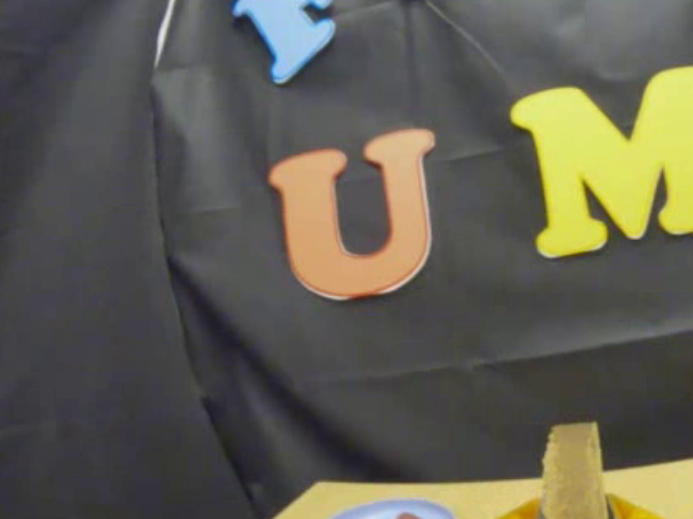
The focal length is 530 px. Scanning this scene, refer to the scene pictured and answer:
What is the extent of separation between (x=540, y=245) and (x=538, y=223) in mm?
40

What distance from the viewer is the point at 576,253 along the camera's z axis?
783 millimetres

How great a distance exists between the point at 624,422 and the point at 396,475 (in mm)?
430

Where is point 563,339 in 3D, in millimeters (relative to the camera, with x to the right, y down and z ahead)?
(339, 149, 788)

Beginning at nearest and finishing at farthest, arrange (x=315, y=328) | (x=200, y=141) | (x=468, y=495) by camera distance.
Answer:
(x=468, y=495) < (x=315, y=328) < (x=200, y=141)

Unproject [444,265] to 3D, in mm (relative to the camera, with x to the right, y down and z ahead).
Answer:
(162, 11, 871)

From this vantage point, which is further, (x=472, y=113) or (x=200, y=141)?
(x=200, y=141)

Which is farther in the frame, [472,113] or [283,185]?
[283,185]

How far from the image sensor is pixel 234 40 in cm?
105.8

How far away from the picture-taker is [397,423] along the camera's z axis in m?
0.904

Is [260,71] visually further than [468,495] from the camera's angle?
Yes

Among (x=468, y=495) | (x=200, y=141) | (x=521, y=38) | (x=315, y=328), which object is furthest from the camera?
(x=200, y=141)

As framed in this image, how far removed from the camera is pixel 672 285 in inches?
28.05

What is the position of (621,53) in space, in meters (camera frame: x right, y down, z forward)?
(0.418, -0.402, 0.735)

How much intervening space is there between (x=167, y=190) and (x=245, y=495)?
69.1 cm

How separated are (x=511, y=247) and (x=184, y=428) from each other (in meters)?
0.740

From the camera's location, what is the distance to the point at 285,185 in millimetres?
987

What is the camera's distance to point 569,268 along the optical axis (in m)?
0.787

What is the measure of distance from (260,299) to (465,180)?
448mm

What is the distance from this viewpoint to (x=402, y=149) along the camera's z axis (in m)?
0.904

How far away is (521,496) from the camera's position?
66.4cm

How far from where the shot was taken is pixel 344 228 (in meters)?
0.943

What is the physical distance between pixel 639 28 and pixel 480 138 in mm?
349
